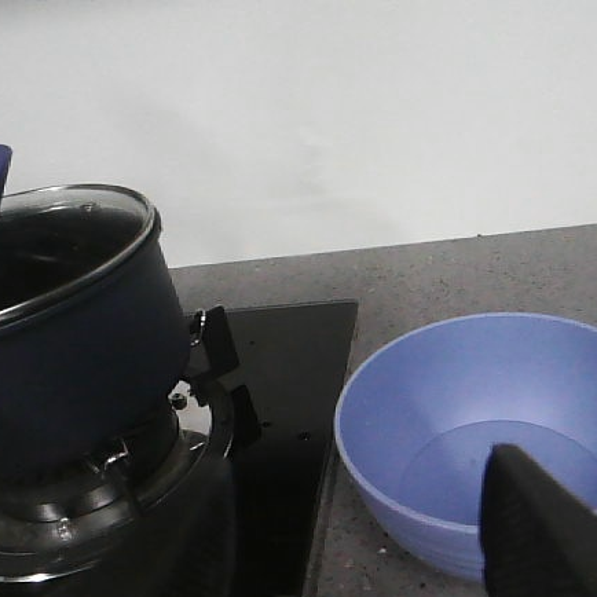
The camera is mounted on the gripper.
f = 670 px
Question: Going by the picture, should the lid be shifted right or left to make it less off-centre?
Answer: Right

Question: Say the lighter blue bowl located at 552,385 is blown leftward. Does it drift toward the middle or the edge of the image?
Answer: The middle

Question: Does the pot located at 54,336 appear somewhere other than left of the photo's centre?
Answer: No

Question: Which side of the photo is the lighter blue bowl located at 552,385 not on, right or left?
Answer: Left

